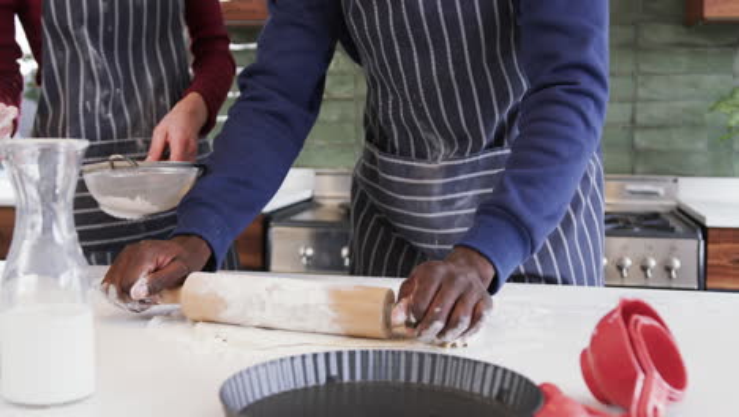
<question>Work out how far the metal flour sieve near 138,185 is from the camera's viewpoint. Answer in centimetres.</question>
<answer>About 186.5 centimetres from the camera.</answer>
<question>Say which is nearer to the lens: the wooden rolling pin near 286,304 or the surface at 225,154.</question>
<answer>The wooden rolling pin near 286,304 is closer to the camera.</answer>
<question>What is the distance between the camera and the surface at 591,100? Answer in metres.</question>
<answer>It's 1.783 metres away.</answer>
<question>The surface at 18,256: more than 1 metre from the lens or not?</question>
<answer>Yep</answer>
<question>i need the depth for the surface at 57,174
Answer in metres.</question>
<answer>Maybe 1.403 metres.</answer>
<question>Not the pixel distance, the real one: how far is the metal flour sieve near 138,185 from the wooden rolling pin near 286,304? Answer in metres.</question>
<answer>The distance is about 0.332 metres.</answer>
